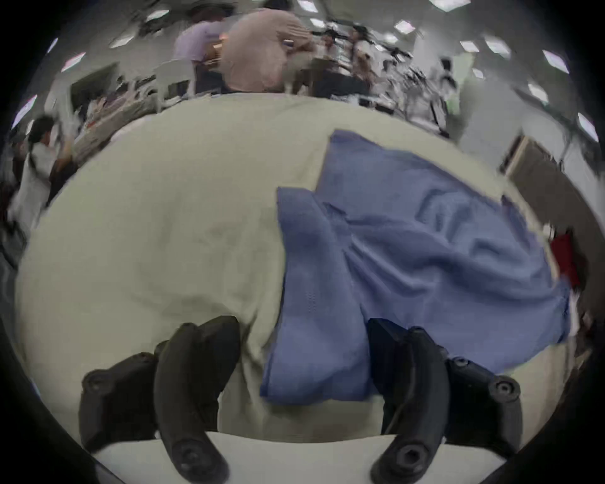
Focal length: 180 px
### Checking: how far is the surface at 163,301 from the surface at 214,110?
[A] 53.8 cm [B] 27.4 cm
A

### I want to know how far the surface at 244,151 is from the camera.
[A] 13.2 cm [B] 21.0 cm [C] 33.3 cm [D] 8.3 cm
B

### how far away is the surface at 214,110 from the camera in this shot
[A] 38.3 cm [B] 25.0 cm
A

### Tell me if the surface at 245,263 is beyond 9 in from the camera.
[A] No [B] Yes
A

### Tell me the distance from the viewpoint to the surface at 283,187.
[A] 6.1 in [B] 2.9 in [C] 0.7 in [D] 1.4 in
A

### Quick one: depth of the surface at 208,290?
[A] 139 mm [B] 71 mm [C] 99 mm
C

